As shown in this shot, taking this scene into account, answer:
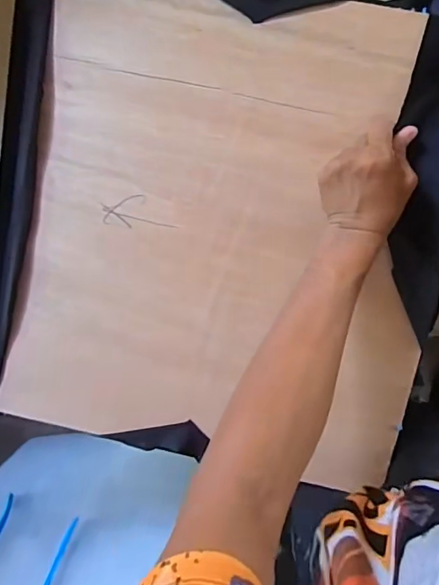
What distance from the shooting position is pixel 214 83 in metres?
0.485

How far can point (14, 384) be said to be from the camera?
66.5cm

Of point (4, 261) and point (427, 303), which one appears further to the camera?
point (4, 261)

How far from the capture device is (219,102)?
0.490 meters

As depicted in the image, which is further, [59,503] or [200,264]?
[59,503]

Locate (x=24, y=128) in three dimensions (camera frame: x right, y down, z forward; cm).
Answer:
(-22.2, -19.0, 53.9)

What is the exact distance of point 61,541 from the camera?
1348 mm

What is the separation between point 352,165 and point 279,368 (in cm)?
20.0

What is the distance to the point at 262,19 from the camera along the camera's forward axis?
455 mm

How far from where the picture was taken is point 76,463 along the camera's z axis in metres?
1.591

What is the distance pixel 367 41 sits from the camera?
43.3 cm

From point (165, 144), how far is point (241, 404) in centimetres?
30.0

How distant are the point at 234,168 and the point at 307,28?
6.57 inches

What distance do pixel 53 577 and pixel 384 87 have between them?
1299mm

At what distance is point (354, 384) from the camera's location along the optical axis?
21.47 inches

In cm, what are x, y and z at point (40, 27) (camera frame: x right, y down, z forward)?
(-19.9, -29.6, 50.5)

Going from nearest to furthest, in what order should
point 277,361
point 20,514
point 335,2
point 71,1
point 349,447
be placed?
1. point 277,361
2. point 335,2
3. point 71,1
4. point 349,447
5. point 20,514

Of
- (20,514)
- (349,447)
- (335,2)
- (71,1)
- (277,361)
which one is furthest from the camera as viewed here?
(20,514)

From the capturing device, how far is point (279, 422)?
37.0 centimetres

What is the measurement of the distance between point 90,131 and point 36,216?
0.401 feet

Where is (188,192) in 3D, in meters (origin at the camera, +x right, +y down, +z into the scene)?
(-0.035, -0.118, 0.537)

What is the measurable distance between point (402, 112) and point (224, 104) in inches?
7.46

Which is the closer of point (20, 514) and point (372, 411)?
point (372, 411)
